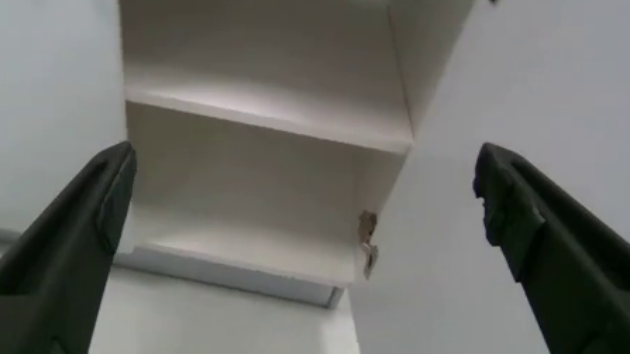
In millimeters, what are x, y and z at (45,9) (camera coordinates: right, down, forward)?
(-297, -185, 473)

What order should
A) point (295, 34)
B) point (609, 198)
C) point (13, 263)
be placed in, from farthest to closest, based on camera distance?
point (295, 34)
point (609, 198)
point (13, 263)

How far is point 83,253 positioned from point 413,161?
51.6 cm

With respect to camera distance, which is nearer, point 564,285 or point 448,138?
point 564,285

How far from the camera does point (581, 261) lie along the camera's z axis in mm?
86

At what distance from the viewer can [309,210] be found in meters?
0.83

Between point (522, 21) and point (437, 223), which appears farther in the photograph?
point (437, 223)

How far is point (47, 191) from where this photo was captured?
2.135 ft

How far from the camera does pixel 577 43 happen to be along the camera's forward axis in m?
0.33

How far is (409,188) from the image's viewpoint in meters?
0.58

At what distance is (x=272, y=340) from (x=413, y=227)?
1.221 feet

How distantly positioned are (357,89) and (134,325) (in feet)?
1.75

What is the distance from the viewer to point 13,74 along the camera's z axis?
527 millimetres

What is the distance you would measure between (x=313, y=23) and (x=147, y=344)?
24.22 inches

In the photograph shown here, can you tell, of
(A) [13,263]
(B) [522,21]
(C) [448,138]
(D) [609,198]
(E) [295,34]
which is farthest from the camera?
(E) [295,34]

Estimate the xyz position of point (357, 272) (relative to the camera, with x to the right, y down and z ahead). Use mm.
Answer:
(64, 154, 745)

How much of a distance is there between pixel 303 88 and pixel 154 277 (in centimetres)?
45.8

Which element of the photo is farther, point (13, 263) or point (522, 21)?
point (522, 21)

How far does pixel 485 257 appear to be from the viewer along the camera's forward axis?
41.4 centimetres

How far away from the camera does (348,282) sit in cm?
75.3

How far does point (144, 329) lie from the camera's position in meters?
0.76

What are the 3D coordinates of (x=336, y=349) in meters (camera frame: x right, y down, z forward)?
(0.033, 0.297, 0.801)

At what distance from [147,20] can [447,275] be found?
0.57 m
